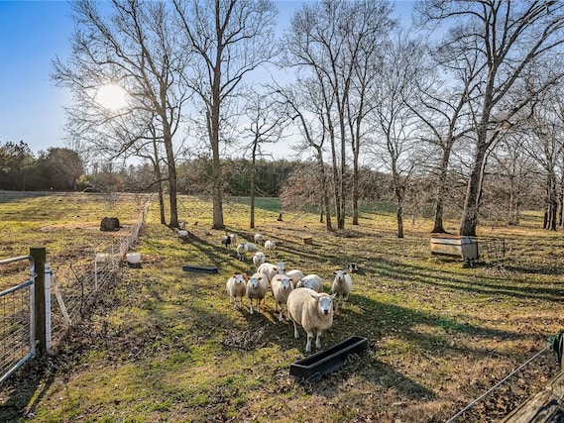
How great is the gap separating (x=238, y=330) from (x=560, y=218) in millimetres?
39852

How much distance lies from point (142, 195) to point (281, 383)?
44218 millimetres

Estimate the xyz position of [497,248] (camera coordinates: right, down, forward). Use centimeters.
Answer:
(1045, 178, 1841)

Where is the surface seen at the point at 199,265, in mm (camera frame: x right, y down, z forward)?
(-3190, 2120, 14859)

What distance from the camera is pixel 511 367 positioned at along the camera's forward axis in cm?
621

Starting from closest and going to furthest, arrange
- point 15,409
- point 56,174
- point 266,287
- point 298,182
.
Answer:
point 15,409, point 266,287, point 298,182, point 56,174

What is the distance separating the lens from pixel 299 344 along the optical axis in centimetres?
752

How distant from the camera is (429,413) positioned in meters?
4.95

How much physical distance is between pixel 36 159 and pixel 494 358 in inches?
3039

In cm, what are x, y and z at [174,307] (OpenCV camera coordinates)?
(-277, 249, 992)

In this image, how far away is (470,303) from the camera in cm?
1000

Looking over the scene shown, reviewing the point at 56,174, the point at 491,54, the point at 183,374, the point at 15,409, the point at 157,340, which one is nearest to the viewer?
the point at 15,409

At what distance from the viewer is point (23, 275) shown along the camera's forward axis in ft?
40.4

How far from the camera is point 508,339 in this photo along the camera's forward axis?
7322 mm

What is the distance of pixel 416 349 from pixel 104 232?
23841 millimetres

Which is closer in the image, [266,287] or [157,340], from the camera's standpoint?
[157,340]

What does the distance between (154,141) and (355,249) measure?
48.6 feet

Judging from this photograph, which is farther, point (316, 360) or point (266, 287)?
point (266, 287)

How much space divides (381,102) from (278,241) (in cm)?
1275

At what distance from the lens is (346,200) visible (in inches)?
1225

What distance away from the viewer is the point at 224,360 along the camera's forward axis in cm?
686

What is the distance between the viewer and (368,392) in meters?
5.56

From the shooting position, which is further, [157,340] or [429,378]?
[157,340]
